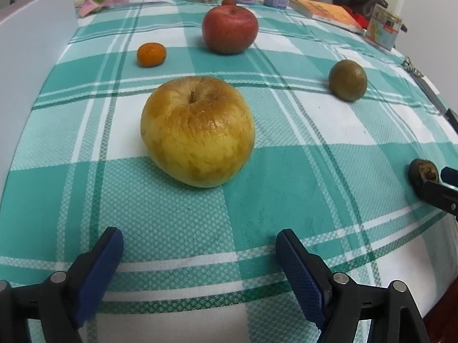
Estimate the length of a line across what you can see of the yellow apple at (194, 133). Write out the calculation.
Actual size ≈ 6.0 cm
Edge pixels: (166, 173), (229, 85)
Size in the image = √((229 - 166)² + (173 - 85)²) = 108 px
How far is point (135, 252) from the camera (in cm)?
11.5
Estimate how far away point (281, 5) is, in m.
0.453
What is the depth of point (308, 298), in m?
0.071
